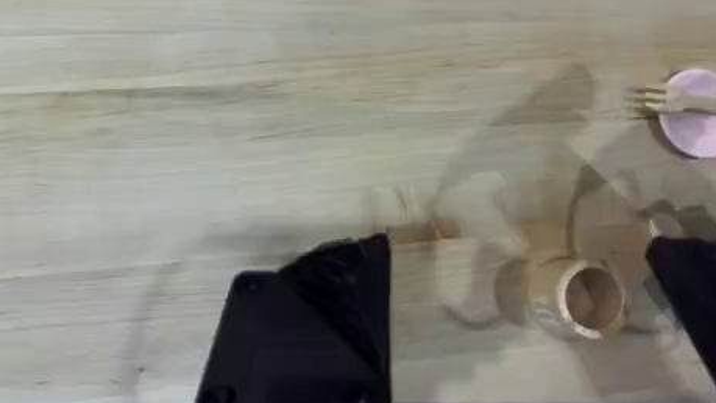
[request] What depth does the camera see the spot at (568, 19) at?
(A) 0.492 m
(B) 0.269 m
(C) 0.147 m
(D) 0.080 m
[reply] A
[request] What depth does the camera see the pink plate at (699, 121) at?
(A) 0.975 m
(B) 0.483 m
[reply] B
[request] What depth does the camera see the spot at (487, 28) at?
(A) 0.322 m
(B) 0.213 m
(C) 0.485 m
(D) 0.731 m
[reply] C
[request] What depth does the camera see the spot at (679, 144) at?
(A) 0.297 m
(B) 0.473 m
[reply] B
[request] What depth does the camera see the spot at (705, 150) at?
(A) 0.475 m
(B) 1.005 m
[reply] A
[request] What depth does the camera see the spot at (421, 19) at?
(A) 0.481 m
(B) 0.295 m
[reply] A
